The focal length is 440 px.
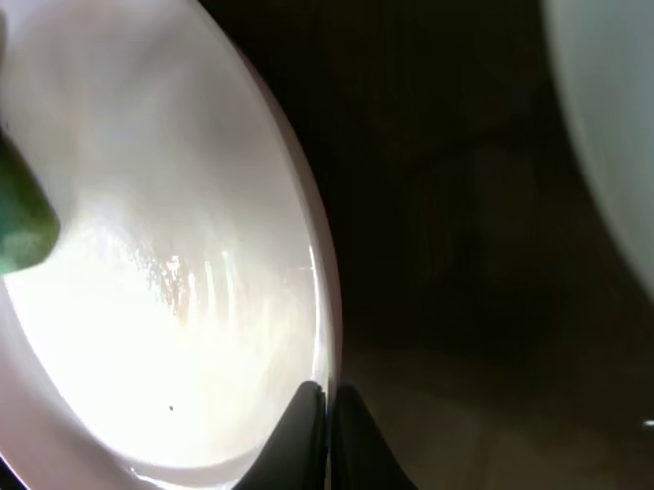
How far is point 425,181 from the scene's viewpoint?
92 mm

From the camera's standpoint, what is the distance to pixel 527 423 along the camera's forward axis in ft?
0.306

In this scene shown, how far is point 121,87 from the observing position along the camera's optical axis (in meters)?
0.122

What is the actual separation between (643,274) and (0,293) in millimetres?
209

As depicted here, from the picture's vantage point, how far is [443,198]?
9.1cm

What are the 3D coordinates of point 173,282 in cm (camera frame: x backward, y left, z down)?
(-12.8, 4.4, 1.1)

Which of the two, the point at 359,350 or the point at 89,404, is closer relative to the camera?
the point at 359,350

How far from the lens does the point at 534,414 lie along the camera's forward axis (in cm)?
9.2

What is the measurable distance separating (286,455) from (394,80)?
2.88 inches

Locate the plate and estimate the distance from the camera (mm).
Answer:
[168, 272], 129 mm

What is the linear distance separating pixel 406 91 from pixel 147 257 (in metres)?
0.088

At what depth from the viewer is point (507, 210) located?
85 mm

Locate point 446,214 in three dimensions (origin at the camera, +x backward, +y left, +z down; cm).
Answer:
(-9.1, -2.5, -0.6)

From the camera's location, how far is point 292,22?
3.98 inches

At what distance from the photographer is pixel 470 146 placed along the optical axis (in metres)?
0.086

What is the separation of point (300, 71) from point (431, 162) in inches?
1.46

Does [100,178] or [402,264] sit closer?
[402,264]

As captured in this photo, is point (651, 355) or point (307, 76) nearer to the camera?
point (651, 355)
